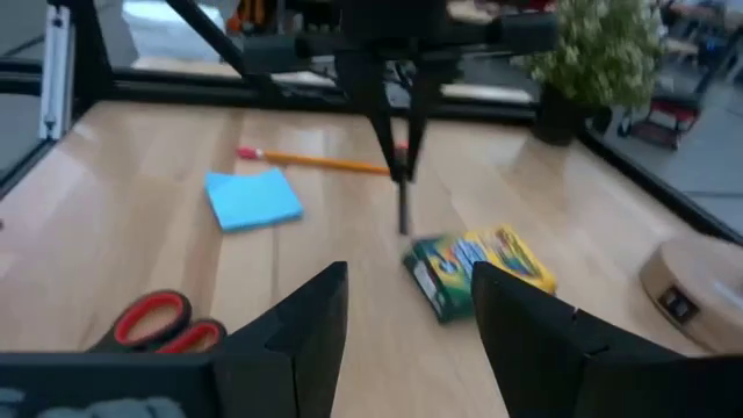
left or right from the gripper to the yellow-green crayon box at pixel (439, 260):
right
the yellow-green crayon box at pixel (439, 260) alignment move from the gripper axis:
right: 0.042 m, then down: 0.088 m
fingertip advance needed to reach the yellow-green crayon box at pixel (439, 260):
0.173 m
